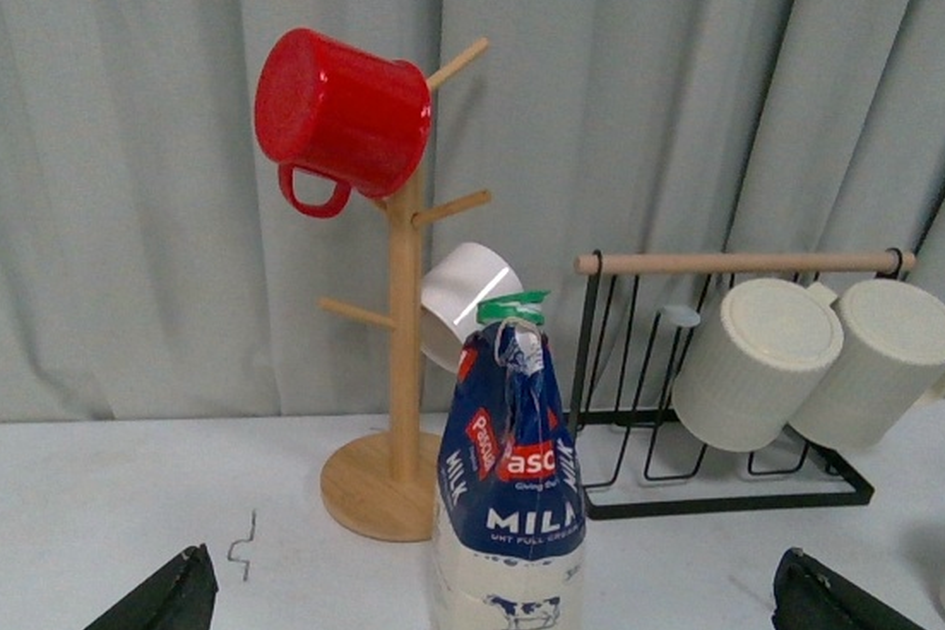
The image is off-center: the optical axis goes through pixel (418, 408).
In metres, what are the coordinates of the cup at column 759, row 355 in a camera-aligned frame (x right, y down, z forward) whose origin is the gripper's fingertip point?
[0.195, -0.054, 0.307]

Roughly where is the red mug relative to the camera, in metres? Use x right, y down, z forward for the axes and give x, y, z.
[-0.038, -0.144, 0.329]

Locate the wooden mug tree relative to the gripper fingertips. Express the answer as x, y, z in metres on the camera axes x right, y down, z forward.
[-0.040, 0.030, 0.419]

